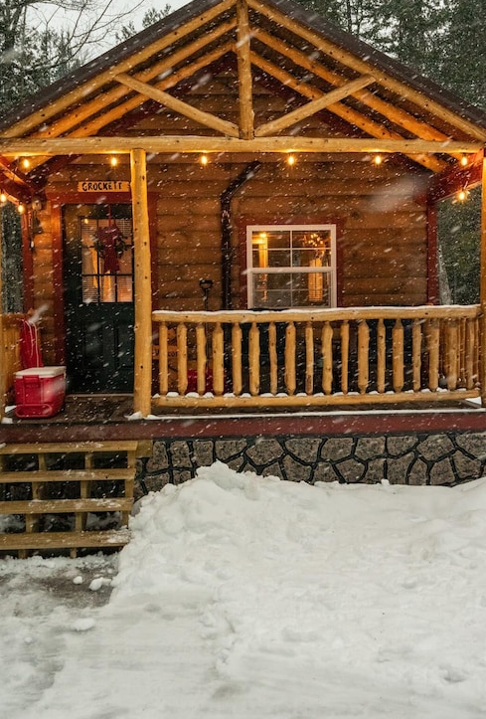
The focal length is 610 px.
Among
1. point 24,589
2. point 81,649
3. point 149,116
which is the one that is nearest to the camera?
point 81,649

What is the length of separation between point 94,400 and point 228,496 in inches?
105

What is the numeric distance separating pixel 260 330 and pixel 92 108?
298cm

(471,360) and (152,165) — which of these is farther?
(152,165)

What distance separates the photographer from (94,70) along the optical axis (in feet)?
18.2

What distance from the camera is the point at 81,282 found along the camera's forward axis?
7.96m

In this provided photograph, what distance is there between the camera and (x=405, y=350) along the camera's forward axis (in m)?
7.30

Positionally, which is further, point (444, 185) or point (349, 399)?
point (444, 185)

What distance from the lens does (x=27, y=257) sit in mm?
7846

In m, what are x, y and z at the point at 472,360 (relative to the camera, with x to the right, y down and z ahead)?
(2.43, 0.01, 6.55)

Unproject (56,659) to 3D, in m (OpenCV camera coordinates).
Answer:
(-1.04, 1.67, 3.42)

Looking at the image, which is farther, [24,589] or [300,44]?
[300,44]

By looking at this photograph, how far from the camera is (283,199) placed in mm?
8083

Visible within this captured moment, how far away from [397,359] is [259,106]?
12.6 feet

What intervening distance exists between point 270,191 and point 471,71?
11376mm

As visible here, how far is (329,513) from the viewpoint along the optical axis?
5353mm

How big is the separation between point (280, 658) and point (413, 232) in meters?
6.41

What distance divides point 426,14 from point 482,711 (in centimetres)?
1920

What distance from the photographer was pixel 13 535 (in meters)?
4.91

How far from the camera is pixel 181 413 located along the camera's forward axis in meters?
6.29

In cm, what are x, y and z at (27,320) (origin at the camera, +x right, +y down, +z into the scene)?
(-257, -46, 716)

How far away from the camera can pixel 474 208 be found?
58.9 feet

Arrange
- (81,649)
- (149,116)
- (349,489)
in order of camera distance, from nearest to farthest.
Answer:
1. (81,649)
2. (349,489)
3. (149,116)
